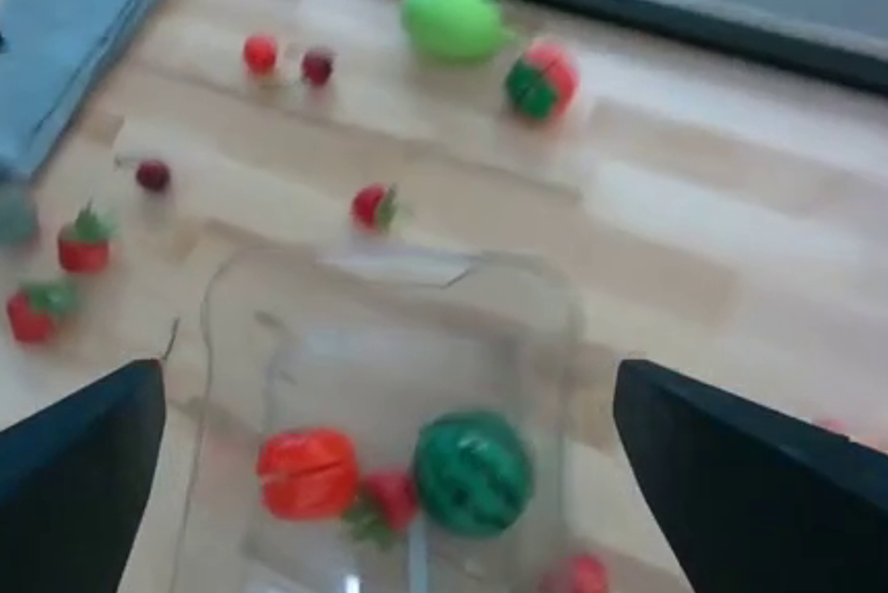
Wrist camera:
Which object lies further away from the lens, the grey folded cloth at <50, 60> or the striped melon at <473, 467>? I think the grey folded cloth.
What's the actual width across the striped melon at <473, 467>? It measures about 0.057 m.
What is the Euclidean distance between the red fruit at <306, 470> and the grey folded cloth at <50, 60>? approx 0.363 m
